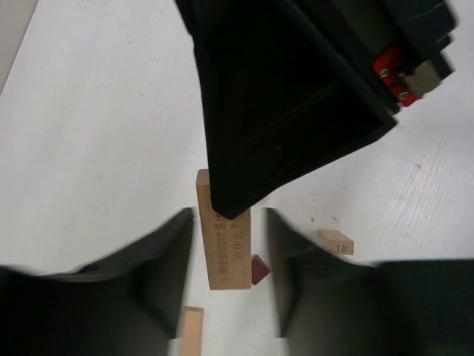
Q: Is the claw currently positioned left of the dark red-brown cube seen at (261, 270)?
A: yes
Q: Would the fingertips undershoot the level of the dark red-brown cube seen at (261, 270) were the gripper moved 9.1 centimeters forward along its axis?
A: no
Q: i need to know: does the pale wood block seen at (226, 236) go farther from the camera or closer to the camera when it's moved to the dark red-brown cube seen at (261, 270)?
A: farther
